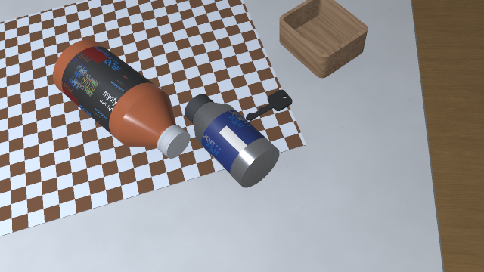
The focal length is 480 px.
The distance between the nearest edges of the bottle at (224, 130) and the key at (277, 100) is 0.7 in.
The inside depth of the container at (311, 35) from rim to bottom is 1.2 in.
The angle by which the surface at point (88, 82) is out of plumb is 62°.
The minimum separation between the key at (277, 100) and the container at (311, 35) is 1.6 in.
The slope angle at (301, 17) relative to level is 90°.
